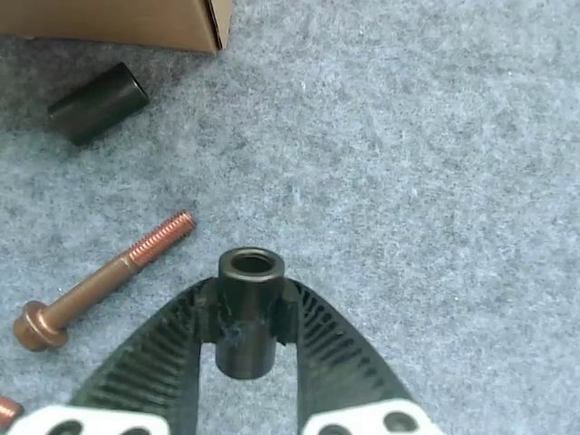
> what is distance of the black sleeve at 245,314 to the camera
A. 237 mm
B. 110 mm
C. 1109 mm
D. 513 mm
B
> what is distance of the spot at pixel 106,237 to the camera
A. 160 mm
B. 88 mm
A
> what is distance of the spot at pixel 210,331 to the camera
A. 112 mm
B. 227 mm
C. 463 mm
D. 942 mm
A
